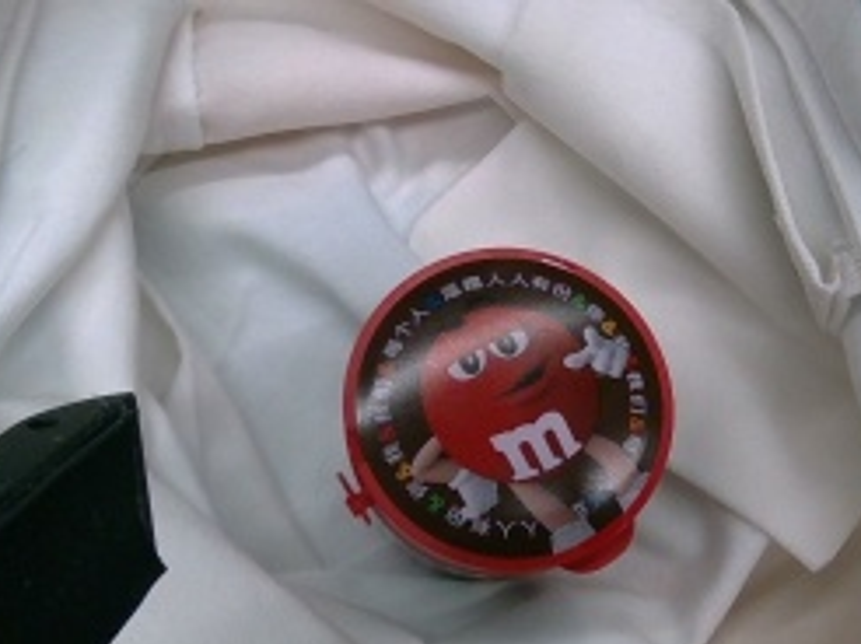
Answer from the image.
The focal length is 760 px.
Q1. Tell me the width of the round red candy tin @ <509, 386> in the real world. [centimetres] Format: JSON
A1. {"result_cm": 6.3}

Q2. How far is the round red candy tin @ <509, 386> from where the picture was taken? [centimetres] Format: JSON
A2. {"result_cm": 14.5}

